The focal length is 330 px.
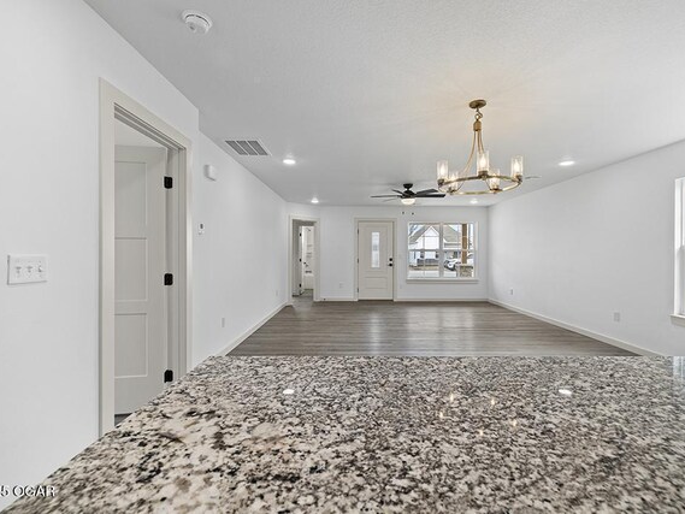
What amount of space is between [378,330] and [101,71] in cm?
447

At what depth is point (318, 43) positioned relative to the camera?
6.21 ft

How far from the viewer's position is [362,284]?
8.27m

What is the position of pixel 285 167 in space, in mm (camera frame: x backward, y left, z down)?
(-4564, 777, -1232)

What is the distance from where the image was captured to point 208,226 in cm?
347

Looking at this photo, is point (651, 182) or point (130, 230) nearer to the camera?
point (130, 230)

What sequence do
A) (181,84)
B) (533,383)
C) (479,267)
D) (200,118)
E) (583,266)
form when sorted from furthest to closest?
1. (479,267)
2. (583,266)
3. (200,118)
4. (181,84)
5. (533,383)

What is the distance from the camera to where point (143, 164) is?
102 inches

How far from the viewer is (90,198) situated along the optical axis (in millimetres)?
1690

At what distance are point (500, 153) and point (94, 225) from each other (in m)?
3.97

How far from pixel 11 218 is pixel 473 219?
27.3ft

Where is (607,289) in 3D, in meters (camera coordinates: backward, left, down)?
(-4.42, -3.62, 0.44)

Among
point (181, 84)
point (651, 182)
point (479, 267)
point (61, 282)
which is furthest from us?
point (479, 267)

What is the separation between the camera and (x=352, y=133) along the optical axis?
325 cm

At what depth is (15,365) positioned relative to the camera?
1292mm

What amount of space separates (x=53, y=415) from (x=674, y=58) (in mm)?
3827

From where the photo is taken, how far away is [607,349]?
4102 millimetres

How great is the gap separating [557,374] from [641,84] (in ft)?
8.41

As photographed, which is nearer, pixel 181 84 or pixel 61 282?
pixel 61 282

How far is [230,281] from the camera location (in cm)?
409

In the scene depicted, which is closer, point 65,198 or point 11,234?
point 11,234

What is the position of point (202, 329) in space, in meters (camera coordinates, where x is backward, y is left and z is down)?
(-3.23, 1.35, 0.70)

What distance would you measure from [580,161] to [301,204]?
5.44m
